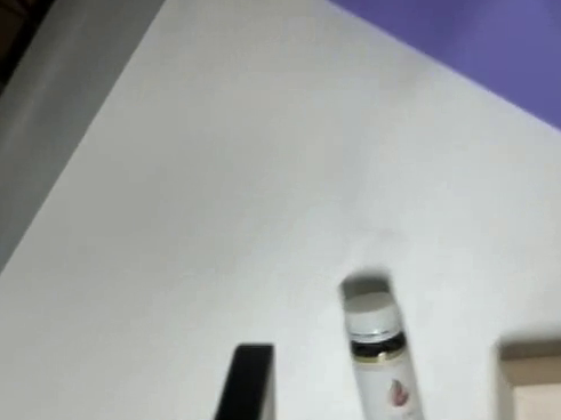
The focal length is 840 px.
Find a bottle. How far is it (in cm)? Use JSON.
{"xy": [370, 312], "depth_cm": 33.1}
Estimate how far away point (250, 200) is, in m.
0.334
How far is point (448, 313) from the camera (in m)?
0.356
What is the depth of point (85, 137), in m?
0.322
